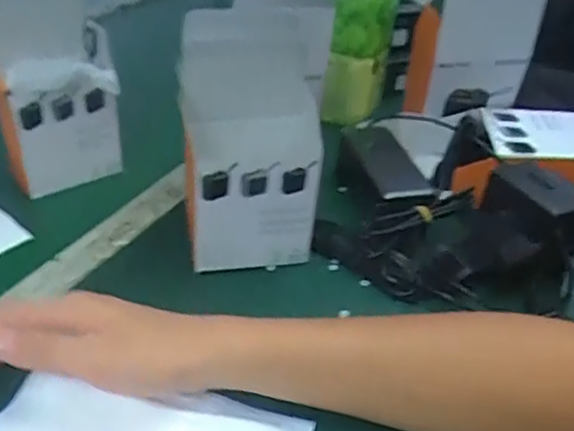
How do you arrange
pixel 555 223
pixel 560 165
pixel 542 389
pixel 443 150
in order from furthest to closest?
pixel 443 150 > pixel 560 165 > pixel 555 223 > pixel 542 389

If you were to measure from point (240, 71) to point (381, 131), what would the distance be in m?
0.244

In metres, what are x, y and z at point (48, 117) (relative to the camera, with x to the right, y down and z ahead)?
(-0.222, -0.091, 0.565)

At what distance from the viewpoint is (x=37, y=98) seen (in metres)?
0.552

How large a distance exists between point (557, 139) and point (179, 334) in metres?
0.407

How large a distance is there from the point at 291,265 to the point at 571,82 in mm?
440

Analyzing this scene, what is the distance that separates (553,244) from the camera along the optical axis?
0.495 m

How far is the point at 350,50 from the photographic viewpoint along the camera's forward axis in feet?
2.393

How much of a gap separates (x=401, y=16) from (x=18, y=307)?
514 millimetres

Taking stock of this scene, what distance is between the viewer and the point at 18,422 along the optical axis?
14.90 inches

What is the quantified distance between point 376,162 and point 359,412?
0.257 metres

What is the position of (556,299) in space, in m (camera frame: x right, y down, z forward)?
(0.219, 0.068, 0.508)

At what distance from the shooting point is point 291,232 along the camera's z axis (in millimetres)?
505

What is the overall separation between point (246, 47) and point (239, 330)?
7.79 inches

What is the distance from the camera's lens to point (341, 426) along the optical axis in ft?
1.285

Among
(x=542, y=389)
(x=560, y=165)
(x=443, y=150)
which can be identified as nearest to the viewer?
(x=542, y=389)

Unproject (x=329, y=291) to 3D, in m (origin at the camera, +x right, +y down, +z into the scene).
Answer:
(0.036, 0.064, 0.519)

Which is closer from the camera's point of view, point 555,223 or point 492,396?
point 492,396

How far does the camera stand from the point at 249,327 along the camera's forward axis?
0.388 metres

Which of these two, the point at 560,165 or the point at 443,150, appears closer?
the point at 560,165

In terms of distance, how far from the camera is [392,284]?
0.507 m

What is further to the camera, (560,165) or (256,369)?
(560,165)

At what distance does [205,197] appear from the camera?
18.28 inches
